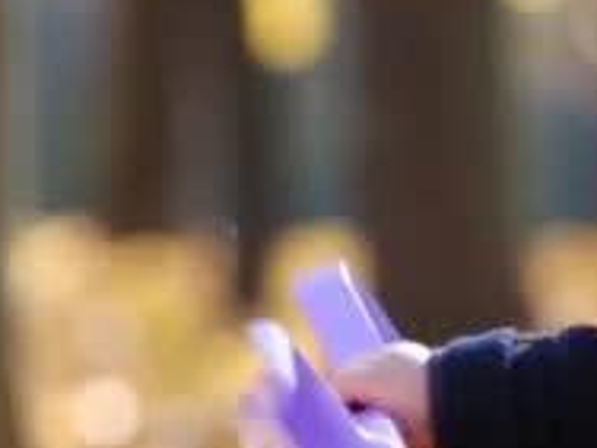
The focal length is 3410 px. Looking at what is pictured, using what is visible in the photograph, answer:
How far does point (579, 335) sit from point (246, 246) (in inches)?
490

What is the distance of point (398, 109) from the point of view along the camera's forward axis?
1070 cm

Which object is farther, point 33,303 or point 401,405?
point 33,303

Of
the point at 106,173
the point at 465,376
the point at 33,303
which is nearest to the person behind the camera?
the point at 465,376

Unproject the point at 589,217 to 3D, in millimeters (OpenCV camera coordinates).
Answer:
(3829, -86, 44829)

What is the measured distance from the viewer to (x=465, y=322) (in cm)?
1063

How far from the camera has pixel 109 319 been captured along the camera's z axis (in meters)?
15.3

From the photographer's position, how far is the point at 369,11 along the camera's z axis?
10.8 meters

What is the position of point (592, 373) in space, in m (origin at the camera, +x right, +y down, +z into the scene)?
(0.21, 0.11, 2.47)

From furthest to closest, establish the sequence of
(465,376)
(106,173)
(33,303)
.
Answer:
(106,173) > (33,303) > (465,376)

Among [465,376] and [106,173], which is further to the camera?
[106,173]

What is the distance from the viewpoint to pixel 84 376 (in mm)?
13549

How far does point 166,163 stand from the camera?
1877 centimetres

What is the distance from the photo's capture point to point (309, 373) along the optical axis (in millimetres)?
2425

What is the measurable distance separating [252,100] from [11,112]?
661 cm

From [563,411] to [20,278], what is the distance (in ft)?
51.5

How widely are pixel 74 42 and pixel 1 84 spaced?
40.8 meters

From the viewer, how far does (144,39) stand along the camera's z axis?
699 inches

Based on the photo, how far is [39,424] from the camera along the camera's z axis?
39.0 feet

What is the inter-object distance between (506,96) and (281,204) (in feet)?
16.1

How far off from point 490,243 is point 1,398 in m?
2.62

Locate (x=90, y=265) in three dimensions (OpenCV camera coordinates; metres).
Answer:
(-1.11, 0.22, 18.31)
